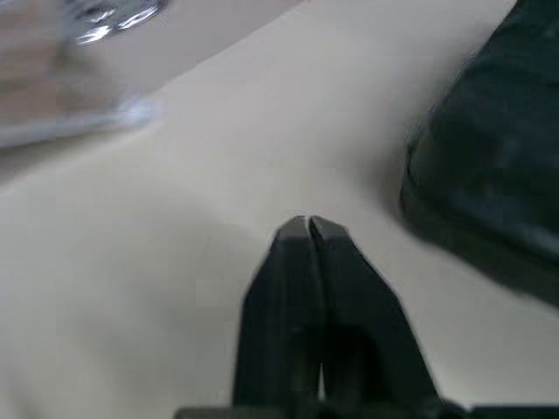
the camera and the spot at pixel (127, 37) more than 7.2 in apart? yes
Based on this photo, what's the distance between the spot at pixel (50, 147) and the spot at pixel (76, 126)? Around 25 mm, point to point.
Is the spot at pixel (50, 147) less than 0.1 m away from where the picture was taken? no
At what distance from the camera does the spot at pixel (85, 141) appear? Approximately 213 mm.
